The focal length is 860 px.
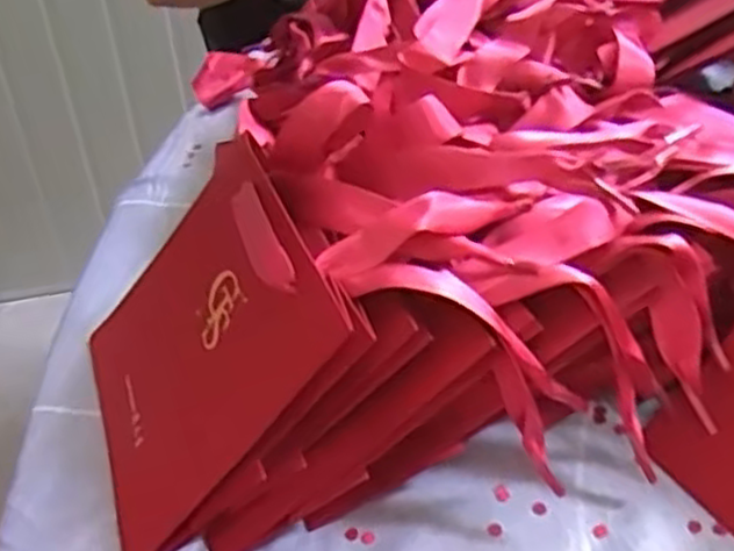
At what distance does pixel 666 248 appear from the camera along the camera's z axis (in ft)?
1.14

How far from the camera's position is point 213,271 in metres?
0.36

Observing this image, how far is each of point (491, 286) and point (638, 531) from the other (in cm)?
10.8

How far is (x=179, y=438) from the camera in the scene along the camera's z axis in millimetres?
343

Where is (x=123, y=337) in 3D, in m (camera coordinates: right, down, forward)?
(-0.117, 0.030, 0.406)

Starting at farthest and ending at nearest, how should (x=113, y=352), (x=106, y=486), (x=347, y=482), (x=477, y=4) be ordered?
(x=477, y=4) → (x=113, y=352) → (x=106, y=486) → (x=347, y=482)

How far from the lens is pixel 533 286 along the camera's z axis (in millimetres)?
331

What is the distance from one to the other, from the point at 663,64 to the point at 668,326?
22.7 centimetres

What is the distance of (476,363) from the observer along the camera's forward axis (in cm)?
31.1

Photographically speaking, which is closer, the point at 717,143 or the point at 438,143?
the point at 438,143

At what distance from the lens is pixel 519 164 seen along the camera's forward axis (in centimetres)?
36.0

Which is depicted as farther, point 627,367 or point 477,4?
point 477,4

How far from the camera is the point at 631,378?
34.4 centimetres

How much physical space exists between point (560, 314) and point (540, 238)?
3.7 cm

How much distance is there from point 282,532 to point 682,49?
0.37 m

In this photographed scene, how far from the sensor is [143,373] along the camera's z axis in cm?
38.2

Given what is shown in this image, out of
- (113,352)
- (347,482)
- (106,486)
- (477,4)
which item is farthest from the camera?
(477,4)

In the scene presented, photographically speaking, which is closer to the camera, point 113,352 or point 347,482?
point 347,482

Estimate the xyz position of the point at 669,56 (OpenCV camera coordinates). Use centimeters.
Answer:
(17.6, -12.9, 52.3)

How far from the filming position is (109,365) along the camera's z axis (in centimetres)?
40.2

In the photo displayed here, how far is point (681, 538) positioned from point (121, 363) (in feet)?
0.80

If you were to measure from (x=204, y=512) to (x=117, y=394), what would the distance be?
0.310ft

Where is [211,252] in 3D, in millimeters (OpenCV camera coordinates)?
(-68, -10, 369)
